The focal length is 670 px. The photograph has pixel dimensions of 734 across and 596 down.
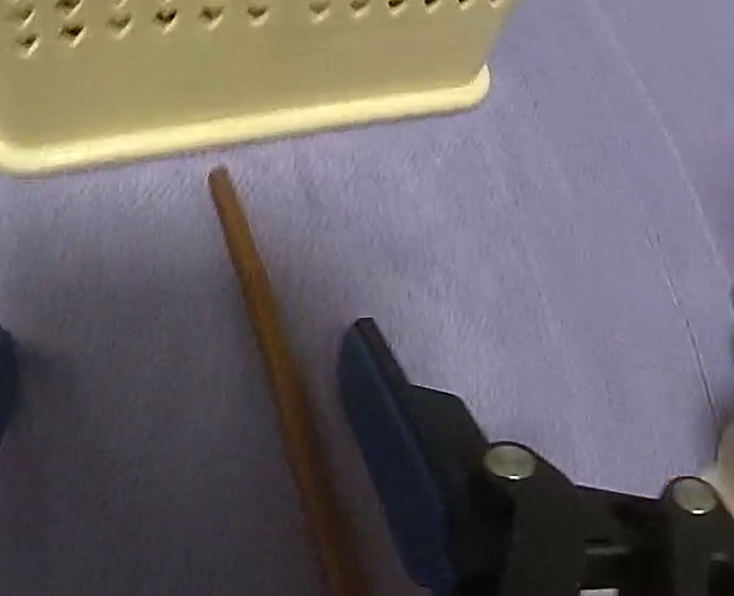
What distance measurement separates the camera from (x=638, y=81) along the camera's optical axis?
198mm

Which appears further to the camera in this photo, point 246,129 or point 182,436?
point 246,129

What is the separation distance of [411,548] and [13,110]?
110 mm

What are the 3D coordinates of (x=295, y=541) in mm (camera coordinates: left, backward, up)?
(11, -118, -45)

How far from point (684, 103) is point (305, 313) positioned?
15.2 centimetres

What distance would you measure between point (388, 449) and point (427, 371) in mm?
42

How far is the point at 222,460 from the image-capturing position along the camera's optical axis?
120 mm

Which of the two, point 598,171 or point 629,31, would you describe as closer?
point 598,171

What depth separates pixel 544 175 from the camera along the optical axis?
17.0 cm

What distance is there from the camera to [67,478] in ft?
0.359

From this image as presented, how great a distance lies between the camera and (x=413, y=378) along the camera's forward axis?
138mm

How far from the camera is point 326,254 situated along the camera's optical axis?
0.144m

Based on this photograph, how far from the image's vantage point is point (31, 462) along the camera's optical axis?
0.355ft

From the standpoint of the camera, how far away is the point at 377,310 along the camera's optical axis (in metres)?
0.141

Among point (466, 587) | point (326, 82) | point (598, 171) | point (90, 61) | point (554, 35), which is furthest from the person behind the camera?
point (554, 35)

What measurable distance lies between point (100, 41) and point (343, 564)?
0.108 metres

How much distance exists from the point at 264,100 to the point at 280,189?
2.1cm

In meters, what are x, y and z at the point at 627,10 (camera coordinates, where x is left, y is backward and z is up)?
(-0.101, -0.215, 0.096)

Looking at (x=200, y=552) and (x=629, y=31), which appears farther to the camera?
(x=629, y=31)

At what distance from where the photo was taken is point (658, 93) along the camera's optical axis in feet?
0.651

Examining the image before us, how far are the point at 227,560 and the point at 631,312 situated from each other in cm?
11.0

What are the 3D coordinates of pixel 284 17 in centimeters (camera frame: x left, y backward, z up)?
(1.5, -12.0, 5.4)

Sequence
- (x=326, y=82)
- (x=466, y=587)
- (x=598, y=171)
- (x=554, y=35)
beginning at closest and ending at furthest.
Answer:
(x=466, y=587) → (x=326, y=82) → (x=598, y=171) → (x=554, y=35)
